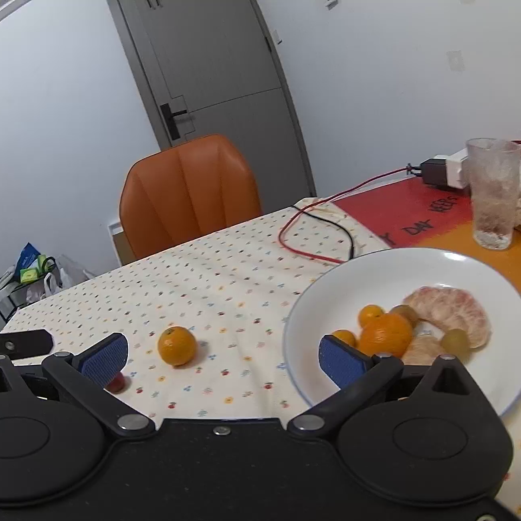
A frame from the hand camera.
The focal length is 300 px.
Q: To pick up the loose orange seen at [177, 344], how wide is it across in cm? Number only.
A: 4.1
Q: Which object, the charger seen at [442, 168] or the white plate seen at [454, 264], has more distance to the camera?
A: charger
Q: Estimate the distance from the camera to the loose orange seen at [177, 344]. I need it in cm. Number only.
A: 28.0
